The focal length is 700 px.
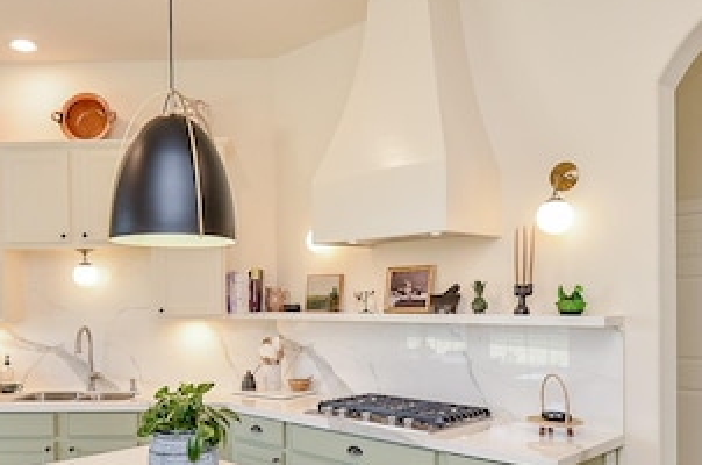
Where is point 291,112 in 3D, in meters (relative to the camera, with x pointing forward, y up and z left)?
(4.55, 0.74, 0.39)

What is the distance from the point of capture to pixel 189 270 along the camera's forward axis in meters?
4.23

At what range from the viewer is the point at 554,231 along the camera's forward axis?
3229 millimetres

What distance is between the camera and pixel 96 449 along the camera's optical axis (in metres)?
3.76

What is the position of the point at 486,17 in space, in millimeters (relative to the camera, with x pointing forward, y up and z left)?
(3627, 1008, -633)

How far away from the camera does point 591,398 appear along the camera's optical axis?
308 centimetres

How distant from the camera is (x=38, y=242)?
415 cm

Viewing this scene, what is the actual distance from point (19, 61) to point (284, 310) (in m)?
2.37

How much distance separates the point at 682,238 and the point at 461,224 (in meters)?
2.53

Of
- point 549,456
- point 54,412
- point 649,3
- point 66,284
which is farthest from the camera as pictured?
point 66,284

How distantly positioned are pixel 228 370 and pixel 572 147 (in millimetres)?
2459

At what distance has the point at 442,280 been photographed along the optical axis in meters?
3.66

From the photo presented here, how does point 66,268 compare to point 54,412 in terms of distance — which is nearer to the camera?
point 54,412

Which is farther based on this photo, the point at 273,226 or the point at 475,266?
the point at 273,226

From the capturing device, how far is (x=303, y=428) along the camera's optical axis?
132 inches

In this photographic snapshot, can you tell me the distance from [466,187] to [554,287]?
1.97ft

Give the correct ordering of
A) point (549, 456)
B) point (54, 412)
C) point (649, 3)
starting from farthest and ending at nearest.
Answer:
point (54, 412) → point (649, 3) → point (549, 456)

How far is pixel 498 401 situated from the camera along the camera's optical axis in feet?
11.1

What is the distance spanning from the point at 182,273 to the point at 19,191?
1.11 m

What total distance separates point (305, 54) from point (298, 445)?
241cm

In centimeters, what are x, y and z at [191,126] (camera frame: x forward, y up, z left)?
(208, 30, 47)

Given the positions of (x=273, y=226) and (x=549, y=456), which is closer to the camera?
(x=549, y=456)

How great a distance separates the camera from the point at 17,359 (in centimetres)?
437
